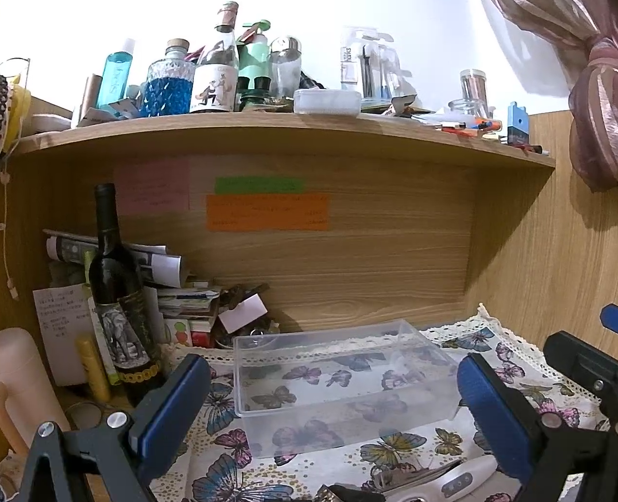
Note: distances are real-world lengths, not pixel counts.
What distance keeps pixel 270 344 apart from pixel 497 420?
355 millimetres

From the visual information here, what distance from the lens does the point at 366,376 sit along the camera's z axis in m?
0.41

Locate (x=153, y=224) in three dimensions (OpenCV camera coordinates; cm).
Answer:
(-26.3, -4.9, 45.4)

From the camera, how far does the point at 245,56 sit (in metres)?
0.37

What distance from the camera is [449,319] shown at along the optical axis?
1.959 feet

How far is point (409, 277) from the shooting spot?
1.846 feet

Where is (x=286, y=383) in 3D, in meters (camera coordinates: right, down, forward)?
(-0.035, 0.186, 0.392)

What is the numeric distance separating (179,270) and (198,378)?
11.86 inches

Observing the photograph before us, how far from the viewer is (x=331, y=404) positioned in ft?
0.82

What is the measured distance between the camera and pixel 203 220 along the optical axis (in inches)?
18.59

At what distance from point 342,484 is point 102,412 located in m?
0.33

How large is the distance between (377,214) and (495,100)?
37.9 centimetres

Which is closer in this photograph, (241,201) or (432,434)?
(432,434)

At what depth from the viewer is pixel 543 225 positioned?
1.217ft

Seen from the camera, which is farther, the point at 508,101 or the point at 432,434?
the point at 508,101

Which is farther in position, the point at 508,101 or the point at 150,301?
the point at 508,101

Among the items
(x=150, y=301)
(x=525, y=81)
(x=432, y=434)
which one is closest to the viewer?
(x=432, y=434)

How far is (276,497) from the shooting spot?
205 mm

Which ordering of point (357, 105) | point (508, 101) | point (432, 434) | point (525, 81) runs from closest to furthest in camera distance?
point (357, 105)
point (432, 434)
point (525, 81)
point (508, 101)

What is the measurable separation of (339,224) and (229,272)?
0.21 metres

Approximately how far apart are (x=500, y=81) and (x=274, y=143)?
1.681 ft

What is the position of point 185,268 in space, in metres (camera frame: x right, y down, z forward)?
(-0.211, 0.027, 0.479)

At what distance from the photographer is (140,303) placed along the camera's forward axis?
31.2cm
